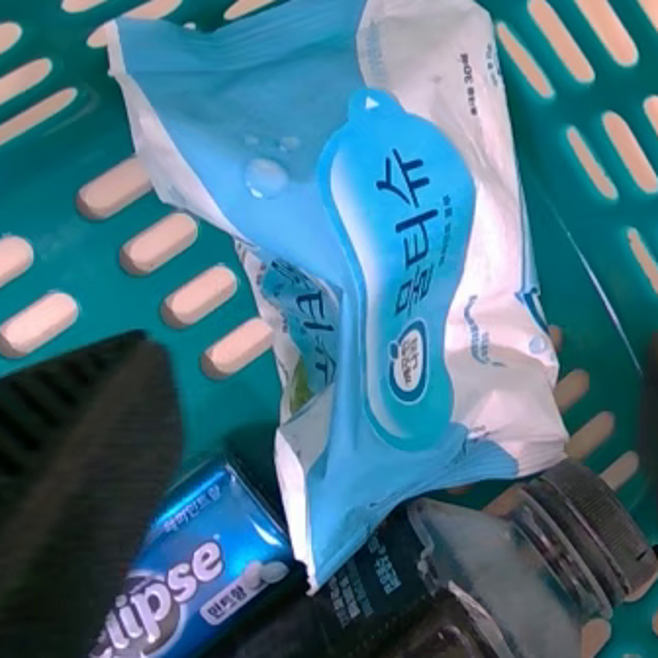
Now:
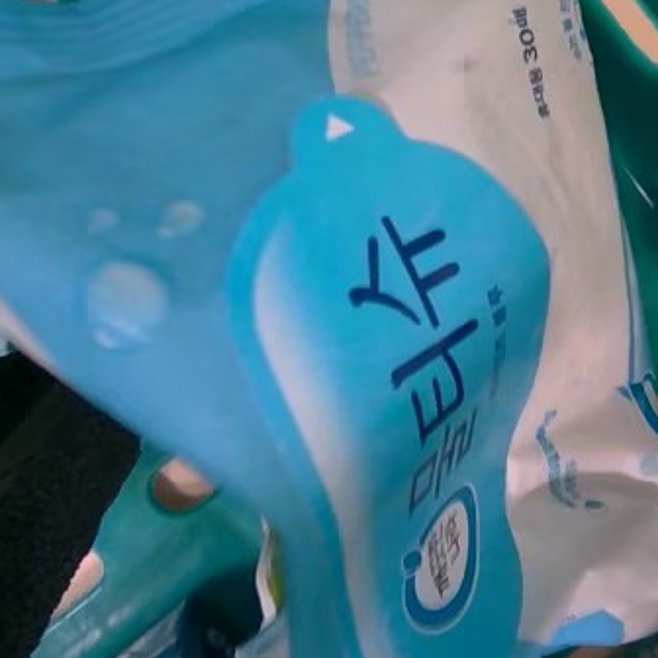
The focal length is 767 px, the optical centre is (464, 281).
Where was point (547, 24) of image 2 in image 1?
[479, 64]
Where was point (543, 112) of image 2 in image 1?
[473, 111]
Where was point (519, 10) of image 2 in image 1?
[464, 55]
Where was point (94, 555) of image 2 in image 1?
hidden
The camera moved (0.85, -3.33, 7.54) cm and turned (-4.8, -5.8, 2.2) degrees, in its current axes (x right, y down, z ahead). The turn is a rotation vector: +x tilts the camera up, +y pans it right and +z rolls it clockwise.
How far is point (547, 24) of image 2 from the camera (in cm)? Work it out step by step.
In image 1: (479, 64)
Lens distortion: small
With the camera's turn undone = (479, 64) rotated by (4.8, 5.8, -2.2) degrees = (549, -11)
Shift in y = -11 - 24 = -35 px
Pixels from centre = -11 - 281 = -292 px
Depth = (focal length · move down - pixels from centre · move ahead) / shift = (767 · (-3.33) - (-292) · 7.54) / (-35) = (-2554.11 - (-2201.68)) / (-35) = -352.43 / (-35) = 10.1 cm
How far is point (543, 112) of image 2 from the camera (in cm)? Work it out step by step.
In image 1: (473, 111)
Lens distortion: small
With the camera's turn undone = (473, 111) rotated by (4.8, 5.8, -2.2) degrees = (544, 39)
Shift in y = 39 - 112 = -73 px
Pixels from centre = 39 - 281 = -242 px
Depth = (focal length · move down - pixels from centre · move ahead) / shift = (767 · (-3.33) - (-242) · 7.54) / (-73) = (-2554.11 - (-1824.68)) / (-73) = -729.43 / (-73) = 10.0 cm
